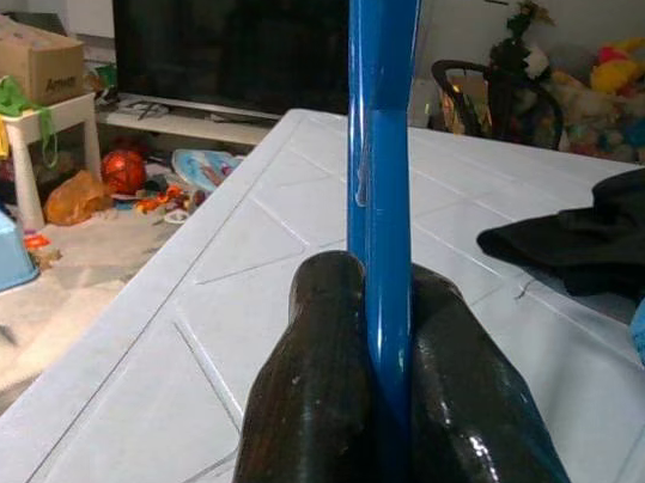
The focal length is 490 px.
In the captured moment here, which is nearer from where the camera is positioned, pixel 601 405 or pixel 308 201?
pixel 601 405

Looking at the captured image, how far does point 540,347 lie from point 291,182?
0.28m

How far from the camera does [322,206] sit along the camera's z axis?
425mm

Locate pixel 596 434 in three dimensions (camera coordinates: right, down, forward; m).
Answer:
(0.130, 0.092, 0.223)

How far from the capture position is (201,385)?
0.721 ft

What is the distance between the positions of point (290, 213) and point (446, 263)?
0.13 metres

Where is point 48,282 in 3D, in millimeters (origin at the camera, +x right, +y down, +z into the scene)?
(-823, 125, 1483)

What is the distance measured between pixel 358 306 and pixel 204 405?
0.16 m

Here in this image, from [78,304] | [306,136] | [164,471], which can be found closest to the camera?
[164,471]

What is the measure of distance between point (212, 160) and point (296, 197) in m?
1.23

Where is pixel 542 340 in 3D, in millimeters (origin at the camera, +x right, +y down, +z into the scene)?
(133, 60, 286)

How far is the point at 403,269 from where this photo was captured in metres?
0.07

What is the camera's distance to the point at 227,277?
30.2 cm

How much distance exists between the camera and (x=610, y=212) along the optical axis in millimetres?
416

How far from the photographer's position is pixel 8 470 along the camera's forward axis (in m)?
0.17

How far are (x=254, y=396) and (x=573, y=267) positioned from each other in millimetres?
322

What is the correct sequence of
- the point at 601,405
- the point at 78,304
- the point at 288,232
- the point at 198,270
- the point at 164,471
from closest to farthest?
the point at 164,471 → the point at 601,405 → the point at 198,270 → the point at 288,232 → the point at 78,304

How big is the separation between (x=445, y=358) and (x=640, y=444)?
223 mm

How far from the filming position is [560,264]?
33.4 cm

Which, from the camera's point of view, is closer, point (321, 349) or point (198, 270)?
point (321, 349)

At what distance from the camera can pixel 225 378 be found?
22.5 centimetres

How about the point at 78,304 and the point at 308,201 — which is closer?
the point at 308,201

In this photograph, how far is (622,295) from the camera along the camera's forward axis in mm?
339
